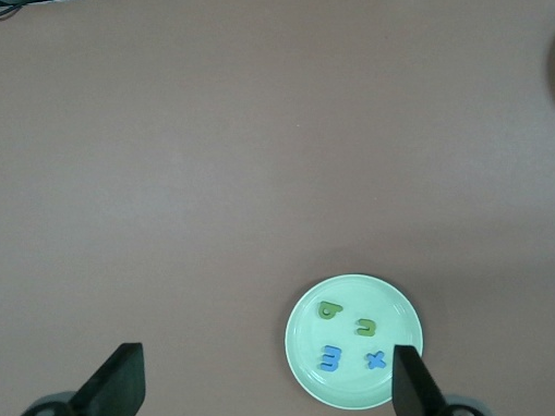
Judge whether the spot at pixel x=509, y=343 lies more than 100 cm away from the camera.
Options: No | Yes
No
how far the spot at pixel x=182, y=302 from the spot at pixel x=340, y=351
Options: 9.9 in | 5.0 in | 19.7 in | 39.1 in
9.9 in
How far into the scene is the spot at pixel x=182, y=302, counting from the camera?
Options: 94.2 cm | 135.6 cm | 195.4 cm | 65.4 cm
65.4 cm
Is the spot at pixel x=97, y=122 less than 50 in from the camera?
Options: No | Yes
Yes
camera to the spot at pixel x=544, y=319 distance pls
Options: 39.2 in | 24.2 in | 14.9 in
24.2 in
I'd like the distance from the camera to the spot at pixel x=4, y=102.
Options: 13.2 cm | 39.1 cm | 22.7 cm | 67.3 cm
67.3 cm
